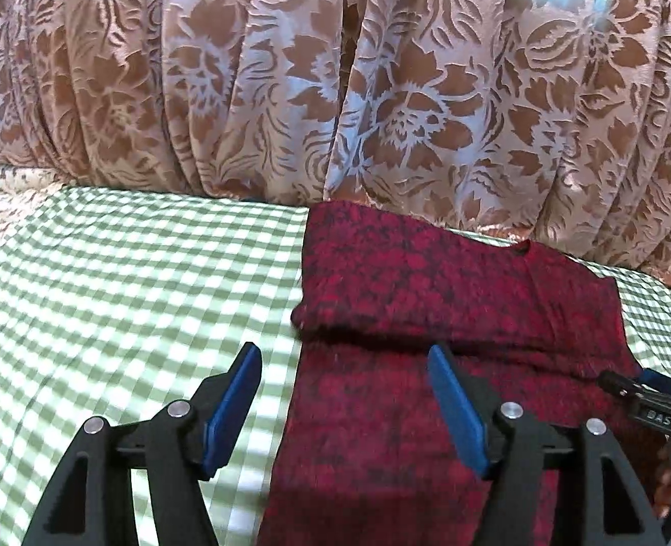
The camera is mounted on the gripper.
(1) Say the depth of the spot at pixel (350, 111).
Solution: 350 mm
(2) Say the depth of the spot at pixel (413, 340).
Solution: 235 mm
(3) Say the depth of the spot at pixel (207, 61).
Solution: 289 mm
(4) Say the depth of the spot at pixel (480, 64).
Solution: 288 mm
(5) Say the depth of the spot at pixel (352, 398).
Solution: 212 mm
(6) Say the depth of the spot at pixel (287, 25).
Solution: 257 mm
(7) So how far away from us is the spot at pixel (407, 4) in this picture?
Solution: 277 mm
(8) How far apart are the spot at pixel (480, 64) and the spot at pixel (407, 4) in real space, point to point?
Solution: 122 mm
